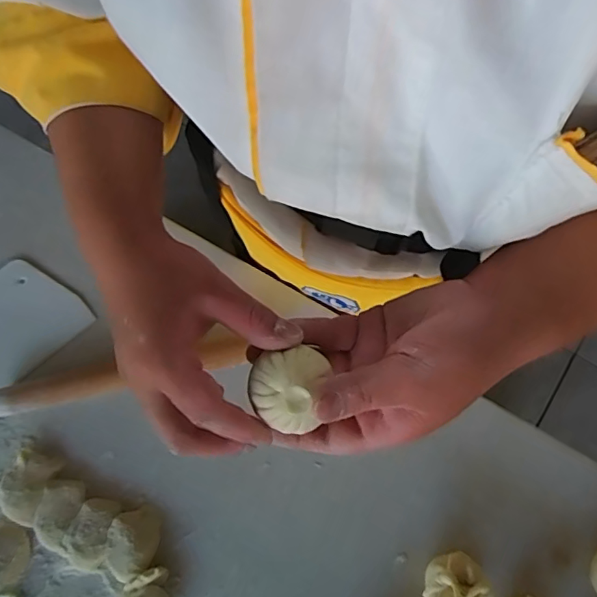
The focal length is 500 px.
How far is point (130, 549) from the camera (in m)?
0.41
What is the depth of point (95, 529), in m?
0.41
